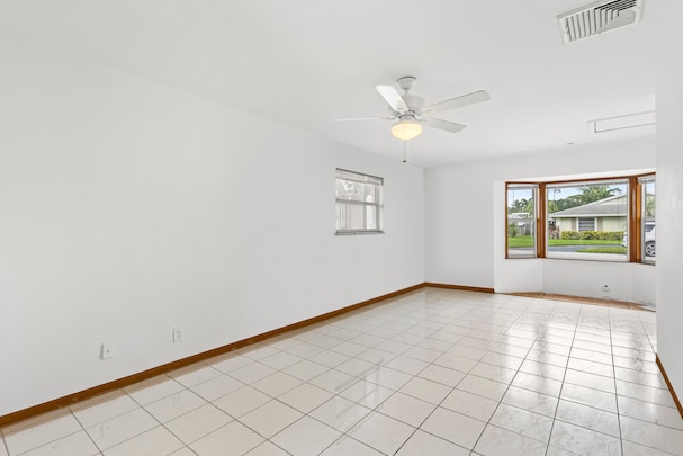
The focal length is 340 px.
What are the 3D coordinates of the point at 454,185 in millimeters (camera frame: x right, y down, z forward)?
(2223, -845, 6636)

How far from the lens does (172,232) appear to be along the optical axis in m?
3.06

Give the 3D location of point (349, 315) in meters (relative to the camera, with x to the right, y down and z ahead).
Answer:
(0.12, 1.28, 4.91)

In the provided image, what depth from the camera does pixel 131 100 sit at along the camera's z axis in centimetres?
279

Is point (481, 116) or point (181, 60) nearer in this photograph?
point (181, 60)

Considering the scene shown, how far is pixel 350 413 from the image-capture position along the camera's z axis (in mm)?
2334

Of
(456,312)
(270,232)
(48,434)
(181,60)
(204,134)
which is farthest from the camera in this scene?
(456,312)

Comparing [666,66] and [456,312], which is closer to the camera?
[666,66]

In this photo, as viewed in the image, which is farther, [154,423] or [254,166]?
[254,166]

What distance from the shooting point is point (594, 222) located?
6.17 metres

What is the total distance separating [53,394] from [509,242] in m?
6.84

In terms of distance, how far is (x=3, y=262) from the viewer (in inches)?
86.8

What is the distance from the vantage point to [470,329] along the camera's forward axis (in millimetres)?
4182

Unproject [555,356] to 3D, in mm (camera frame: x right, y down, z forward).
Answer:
(2116, 1269, 3328)

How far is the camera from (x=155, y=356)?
2.94m

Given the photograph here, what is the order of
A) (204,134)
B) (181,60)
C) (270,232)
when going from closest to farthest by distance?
(181,60)
(204,134)
(270,232)

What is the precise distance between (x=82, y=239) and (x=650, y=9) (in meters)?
4.05

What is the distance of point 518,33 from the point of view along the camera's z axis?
7.18ft

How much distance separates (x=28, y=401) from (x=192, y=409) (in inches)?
42.8

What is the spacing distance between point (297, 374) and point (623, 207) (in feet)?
20.7

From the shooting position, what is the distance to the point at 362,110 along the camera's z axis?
3576mm

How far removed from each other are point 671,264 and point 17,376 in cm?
465

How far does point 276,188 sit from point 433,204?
3923 mm
